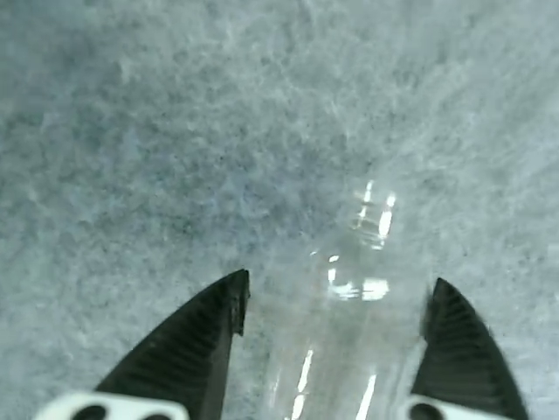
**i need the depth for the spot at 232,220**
Approx. 13.0 centimetres

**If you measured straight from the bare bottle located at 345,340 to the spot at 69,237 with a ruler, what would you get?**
Approx. 10.0 centimetres

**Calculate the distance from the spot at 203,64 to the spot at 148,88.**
Approx. 1.8 centimetres

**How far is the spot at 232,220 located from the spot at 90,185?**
Approx. 4.6 centimetres

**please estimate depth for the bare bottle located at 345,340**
Approx. 14.1 centimetres

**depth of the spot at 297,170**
Approx. 12.6 centimetres

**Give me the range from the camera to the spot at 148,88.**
Approx. 12.0 centimetres

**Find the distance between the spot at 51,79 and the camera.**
Approx. 11.9 centimetres

